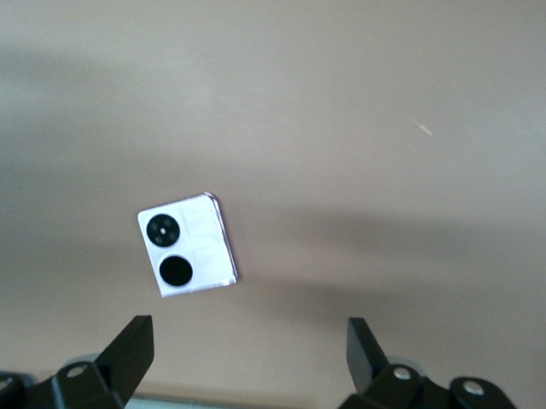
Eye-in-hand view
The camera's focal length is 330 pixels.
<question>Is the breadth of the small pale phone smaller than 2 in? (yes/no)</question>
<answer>No.</answer>
